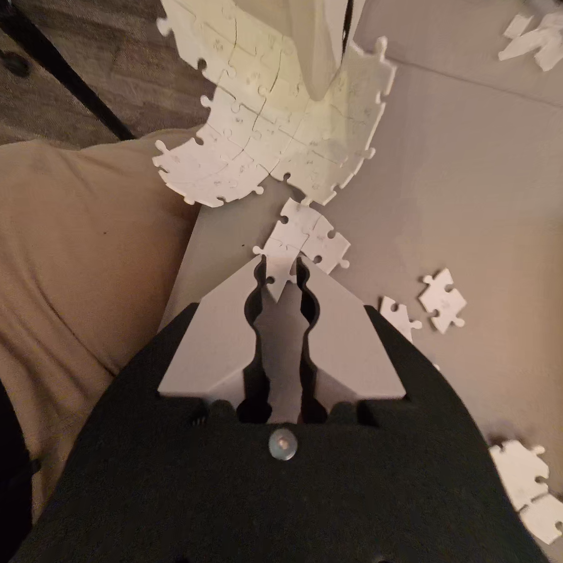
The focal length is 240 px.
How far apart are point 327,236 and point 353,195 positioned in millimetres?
35

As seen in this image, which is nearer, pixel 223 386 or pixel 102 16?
pixel 223 386

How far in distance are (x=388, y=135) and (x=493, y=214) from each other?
9.2cm

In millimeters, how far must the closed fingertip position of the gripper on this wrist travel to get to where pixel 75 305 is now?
185

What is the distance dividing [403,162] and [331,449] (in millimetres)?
186

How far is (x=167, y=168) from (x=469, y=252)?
0.667ft

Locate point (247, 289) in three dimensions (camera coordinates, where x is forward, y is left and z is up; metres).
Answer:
(0.102, 0.015, -0.003)

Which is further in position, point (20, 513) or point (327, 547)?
point (20, 513)

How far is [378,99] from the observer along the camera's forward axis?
11.8cm

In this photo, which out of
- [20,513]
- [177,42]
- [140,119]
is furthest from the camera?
[140,119]

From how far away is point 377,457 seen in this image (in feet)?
0.156

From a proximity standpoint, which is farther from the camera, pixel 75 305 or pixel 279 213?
pixel 75 305

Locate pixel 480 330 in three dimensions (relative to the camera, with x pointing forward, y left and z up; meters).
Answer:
(0.159, -0.134, -0.033)

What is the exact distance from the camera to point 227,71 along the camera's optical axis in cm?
14.6

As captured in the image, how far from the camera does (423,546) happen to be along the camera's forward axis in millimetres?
38

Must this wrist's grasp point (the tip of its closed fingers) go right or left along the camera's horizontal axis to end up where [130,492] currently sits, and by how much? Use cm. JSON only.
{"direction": "left", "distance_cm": 2.8}

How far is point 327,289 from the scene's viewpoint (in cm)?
10.3

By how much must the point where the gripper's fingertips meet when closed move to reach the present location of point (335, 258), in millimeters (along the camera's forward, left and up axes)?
(11, -37, 1)

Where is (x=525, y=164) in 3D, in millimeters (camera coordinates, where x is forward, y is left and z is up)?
(167, -172, 83)

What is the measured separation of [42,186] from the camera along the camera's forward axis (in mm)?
196

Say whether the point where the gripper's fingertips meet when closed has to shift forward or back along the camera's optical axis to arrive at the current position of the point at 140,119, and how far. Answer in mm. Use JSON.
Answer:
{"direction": "forward", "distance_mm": 749}

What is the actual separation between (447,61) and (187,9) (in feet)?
0.629

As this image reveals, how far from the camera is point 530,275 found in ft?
0.528

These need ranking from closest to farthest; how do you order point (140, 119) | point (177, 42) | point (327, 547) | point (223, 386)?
point (327, 547), point (223, 386), point (177, 42), point (140, 119)

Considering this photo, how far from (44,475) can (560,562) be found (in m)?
0.348

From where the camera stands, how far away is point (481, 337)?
0.521ft

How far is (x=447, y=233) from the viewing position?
0.539 ft
